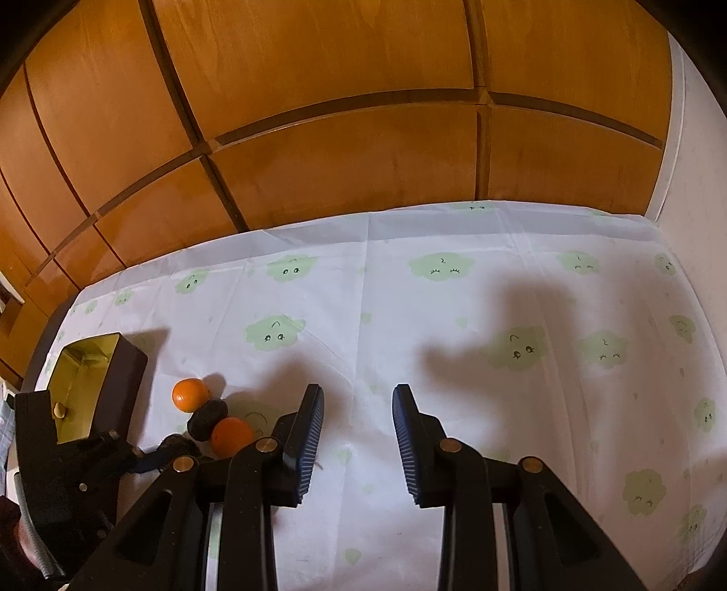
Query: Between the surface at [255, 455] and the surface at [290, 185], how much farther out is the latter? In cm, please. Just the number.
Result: 29.7
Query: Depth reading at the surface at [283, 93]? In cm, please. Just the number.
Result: 25.3
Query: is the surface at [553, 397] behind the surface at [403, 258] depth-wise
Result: No
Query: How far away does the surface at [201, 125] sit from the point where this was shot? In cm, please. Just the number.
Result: 27.7
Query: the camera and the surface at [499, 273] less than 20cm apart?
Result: No
